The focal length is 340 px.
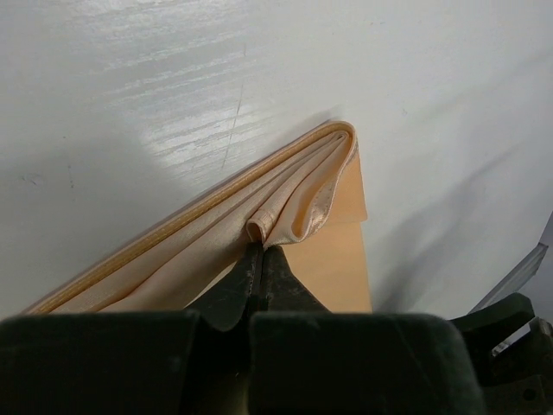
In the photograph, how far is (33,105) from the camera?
8.8 cm

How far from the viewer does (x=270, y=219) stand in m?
0.140

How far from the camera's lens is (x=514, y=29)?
0.223 meters

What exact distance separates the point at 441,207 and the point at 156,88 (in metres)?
0.239

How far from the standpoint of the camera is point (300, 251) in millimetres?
173

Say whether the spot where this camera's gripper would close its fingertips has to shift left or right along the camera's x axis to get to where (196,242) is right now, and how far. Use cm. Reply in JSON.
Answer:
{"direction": "left", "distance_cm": 2.6}

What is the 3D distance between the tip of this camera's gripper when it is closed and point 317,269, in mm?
50

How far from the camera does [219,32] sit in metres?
0.109

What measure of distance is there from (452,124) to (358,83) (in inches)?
4.14

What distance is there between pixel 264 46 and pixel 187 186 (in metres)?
0.058

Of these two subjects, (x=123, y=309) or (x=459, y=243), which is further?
(x=459, y=243)

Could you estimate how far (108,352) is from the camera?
0.032 metres

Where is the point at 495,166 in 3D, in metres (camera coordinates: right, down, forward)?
(0.199, -0.042, 0.307)

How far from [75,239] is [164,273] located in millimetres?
33

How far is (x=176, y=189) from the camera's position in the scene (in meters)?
0.123

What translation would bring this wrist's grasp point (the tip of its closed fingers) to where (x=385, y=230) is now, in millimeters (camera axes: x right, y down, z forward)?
(79, -4, 81)

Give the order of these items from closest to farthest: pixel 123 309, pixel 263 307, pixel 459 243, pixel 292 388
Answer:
pixel 292 388, pixel 263 307, pixel 123 309, pixel 459 243

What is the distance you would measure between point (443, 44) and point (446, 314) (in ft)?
1.111

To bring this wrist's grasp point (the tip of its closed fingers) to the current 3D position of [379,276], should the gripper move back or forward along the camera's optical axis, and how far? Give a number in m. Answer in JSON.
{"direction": "forward", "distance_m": 0.105}

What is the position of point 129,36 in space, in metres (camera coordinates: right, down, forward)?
(-0.042, -0.050, 0.095)

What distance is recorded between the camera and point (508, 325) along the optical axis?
0.230m

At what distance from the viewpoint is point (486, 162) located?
0.289 metres

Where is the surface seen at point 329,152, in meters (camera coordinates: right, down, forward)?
(0.023, -0.028, 0.156)

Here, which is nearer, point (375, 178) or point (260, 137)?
point (260, 137)

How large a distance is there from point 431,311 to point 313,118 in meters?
0.312

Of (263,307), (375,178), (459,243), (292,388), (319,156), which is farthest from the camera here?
(459,243)

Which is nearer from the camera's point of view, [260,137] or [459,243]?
[260,137]
